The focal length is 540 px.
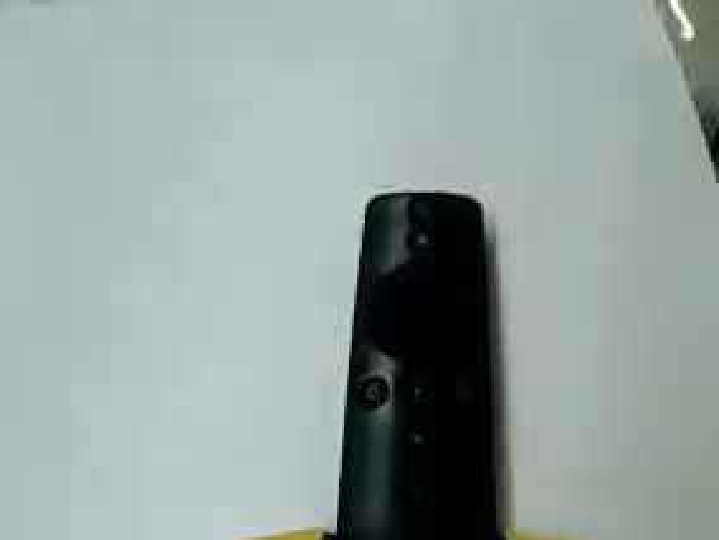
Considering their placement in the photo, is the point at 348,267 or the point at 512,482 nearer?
the point at 512,482

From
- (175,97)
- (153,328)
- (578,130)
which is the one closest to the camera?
(153,328)

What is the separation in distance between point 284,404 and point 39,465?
0.088 m

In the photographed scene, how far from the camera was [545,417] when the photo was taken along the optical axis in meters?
0.136

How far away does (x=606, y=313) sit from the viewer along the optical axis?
0.151 m

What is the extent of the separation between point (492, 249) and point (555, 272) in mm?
22

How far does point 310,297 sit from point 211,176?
7.1 cm

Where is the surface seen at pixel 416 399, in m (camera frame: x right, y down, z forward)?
(0.012, 0.029, 0.116)

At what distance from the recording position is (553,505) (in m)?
0.123

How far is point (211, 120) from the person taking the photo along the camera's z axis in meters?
0.222

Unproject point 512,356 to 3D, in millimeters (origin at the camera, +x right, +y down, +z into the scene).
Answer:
(43, 25, 147)

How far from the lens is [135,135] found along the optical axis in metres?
0.223

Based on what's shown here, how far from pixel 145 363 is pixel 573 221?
148 mm

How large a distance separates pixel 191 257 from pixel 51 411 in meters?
0.073

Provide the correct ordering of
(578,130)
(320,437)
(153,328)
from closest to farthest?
(320,437) → (153,328) → (578,130)

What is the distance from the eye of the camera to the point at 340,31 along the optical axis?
0.250 metres

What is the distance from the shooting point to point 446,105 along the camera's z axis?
0.209m

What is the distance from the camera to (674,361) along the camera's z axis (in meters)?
0.139

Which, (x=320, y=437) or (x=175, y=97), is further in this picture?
(x=175, y=97)

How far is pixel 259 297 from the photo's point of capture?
0.553ft

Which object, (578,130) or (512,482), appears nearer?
(512,482)

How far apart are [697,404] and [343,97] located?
0.583 ft

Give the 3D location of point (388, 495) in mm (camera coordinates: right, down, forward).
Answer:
(5, 48, 108)
